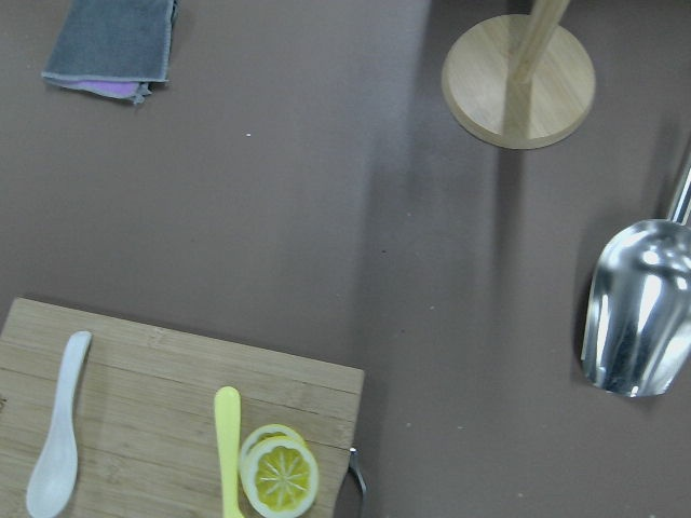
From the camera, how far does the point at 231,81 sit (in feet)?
1.729

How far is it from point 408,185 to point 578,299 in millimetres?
186

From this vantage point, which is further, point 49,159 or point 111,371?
point 49,159

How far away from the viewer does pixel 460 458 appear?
41.5cm

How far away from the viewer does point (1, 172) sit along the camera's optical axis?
51.2 cm

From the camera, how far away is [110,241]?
0.485 metres

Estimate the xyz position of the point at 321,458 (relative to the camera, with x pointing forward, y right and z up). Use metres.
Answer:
(0.405, -0.021, -0.163)

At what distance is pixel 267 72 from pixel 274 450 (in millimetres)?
374

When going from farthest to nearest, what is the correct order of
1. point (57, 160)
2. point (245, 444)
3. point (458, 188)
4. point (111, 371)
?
point (57, 160)
point (458, 188)
point (111, 371)
point (245, 444)

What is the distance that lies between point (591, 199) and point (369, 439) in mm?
301

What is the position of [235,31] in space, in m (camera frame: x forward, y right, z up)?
(0.545, -0.121, 0.246)

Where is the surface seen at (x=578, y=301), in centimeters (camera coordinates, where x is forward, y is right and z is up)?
(44.5, 20.6, -3.9)

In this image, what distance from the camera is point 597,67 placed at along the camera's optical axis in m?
0.508

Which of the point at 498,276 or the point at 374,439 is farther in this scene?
the point at 498,276

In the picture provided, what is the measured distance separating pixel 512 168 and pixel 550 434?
0.798ft

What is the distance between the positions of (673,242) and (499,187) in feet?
0.495

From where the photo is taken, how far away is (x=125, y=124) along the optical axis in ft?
1.706

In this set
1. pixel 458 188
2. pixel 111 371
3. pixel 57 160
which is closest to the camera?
pixel 111 371

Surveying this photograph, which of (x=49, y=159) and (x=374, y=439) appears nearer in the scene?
(x=374, y=439)

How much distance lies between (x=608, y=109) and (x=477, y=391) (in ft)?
1.009

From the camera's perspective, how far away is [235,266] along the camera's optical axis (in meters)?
0.471

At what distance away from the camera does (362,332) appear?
44.8 cm

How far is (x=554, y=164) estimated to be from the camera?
0.482 meters
